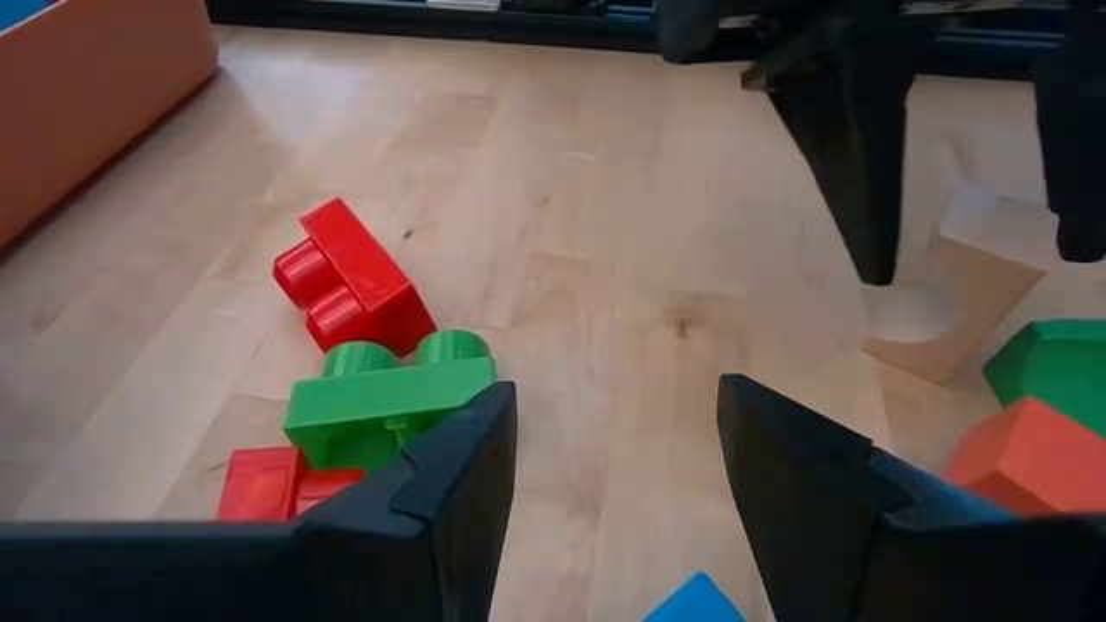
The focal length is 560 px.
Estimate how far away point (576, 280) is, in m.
0.24
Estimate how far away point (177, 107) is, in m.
0.33
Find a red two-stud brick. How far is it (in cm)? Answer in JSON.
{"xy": [339, 277], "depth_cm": 20.5}
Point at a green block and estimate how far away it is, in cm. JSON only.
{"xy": [363, 408], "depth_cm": 16.6}
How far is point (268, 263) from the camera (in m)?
0.25
